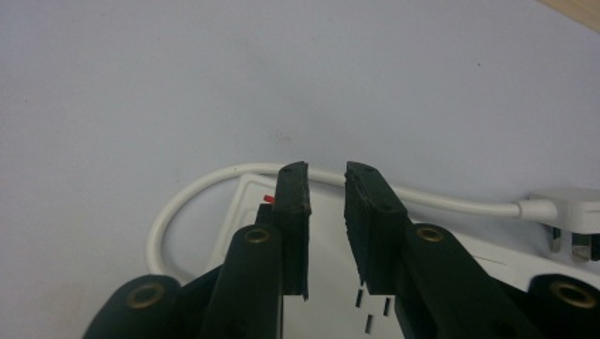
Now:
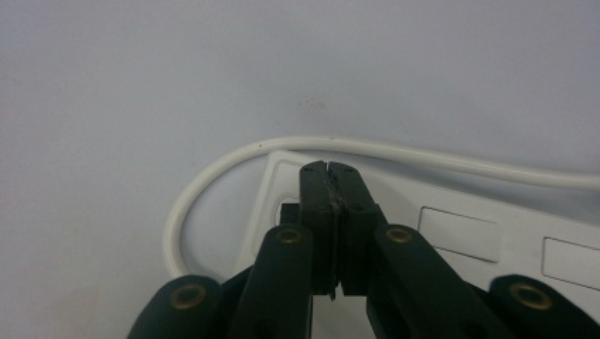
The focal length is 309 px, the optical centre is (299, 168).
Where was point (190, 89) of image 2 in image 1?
[178, 118]
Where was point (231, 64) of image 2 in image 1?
[215, 99]
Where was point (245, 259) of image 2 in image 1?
[215, 261]
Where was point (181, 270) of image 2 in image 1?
[161, 270]
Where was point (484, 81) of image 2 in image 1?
[417, 127]
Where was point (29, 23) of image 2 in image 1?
[39, 51]
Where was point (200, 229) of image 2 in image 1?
[179, 236]
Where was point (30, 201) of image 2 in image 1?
[28, 206]
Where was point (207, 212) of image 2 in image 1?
[186, 222]
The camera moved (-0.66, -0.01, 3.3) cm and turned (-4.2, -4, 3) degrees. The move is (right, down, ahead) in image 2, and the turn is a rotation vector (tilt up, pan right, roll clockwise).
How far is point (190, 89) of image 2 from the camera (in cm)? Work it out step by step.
In image 1: (178, 118)
Lens distortion: small
With the camera's turn undone = (178, 118) rotated by (4.2, 4, -3) degrees = (198, 102)
Disparity in y = 102 − 89 = 13 px
Pixels from centre = 102 − 168 = -66 px
Depth = (focal length × move down − pixels from centre × move ahead) ÷ disparity = (309 × (-0.01) − (-66) × 3.3) ÷ 13 = (-3.09 − (-217.8)) ÷ 13 = 214.71 ÷ 13 = 16.5 cm
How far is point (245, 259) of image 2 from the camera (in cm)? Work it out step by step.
In image 1: (215, 261)
Lens distortion: small
With the camera's turn undone = (215, 261) rotated by (4.2, 4, -3) degrees = (243, 239)
Disparity in y = 239 − 259 = -20 px
Pixels from centre = 239 − 168 = 71 px
Depth = (focal length × move down − pixels from centre × move ahead) ÷ disparity = (309 × (-0.01) − 71 × 3.3) ÷ (-20) = (-3.09 − 234.3) ÷ (-20) = -237.39 ÷ (-20) = 11.9 cm
